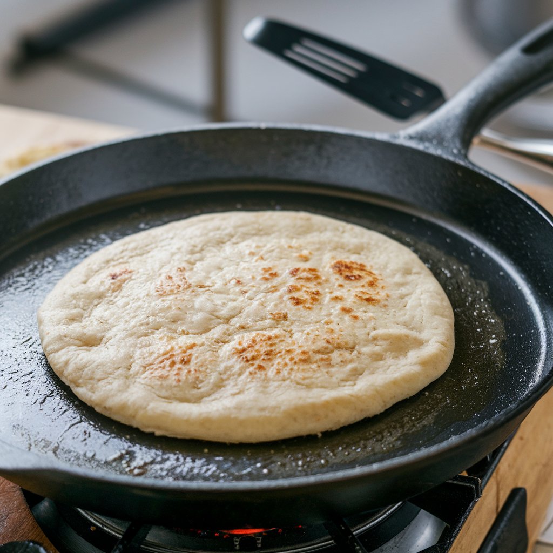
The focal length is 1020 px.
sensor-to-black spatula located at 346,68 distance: 0.623 m
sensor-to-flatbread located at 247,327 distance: 0.460 m
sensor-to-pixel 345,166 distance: 0.588 m
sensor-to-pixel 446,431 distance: 0.427 m
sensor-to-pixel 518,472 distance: 0.480 m
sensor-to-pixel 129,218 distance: 0.564 m
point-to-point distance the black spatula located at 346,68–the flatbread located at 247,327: 0.229 m
